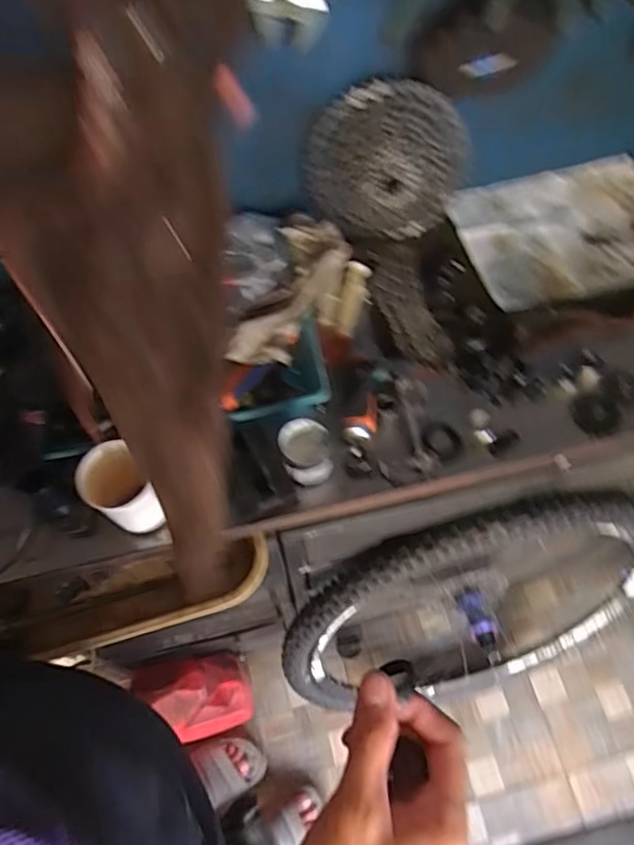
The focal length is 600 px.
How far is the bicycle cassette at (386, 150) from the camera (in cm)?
74.0
